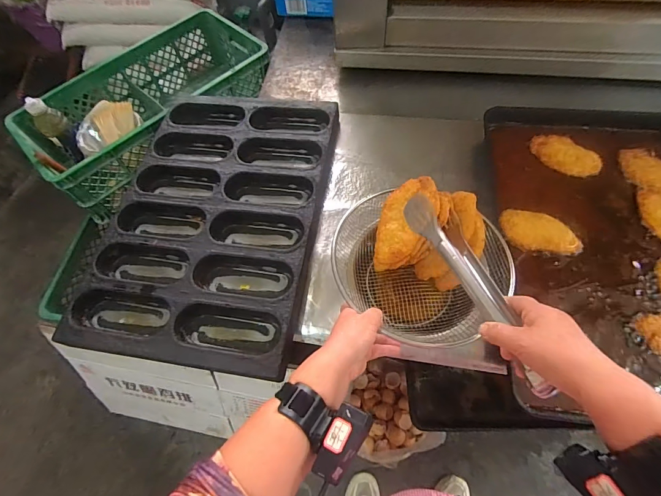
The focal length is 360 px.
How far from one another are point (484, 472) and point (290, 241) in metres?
1.011

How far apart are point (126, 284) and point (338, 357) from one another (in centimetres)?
44.4

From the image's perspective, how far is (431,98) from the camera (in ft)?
3.303

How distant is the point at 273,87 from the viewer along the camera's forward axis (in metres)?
0.973

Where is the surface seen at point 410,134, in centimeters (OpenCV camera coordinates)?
(17.9, -25.5, 80.3)

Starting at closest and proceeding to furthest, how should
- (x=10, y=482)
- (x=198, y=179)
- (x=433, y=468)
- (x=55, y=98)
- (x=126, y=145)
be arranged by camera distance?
(x=198, y=179), (x=126, y=145), (x=55, y=98), (x=433, y=468), (x=10, y=482)

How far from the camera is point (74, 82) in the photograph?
1.007m

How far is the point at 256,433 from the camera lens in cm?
34.1

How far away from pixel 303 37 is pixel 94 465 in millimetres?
1546

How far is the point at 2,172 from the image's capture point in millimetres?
1816

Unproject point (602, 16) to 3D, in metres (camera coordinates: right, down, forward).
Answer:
(0.593, -0.504, 0.782)

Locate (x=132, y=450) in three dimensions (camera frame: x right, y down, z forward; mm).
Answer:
(-680, 693, 1228)

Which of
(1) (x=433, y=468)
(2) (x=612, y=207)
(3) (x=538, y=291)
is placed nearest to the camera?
(3) (x=538, y=291)

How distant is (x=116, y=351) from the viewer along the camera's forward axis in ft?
1.975

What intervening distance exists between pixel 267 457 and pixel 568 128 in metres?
0.829

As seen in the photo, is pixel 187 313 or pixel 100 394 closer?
pixel 187 313

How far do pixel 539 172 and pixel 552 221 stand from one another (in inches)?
4.63

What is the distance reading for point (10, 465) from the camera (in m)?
1.265

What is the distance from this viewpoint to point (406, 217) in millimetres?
518

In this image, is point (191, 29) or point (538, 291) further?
point (191, 29)

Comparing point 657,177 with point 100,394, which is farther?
point 100,394

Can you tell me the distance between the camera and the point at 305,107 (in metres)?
0.817

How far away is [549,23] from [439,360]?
0.786 meters
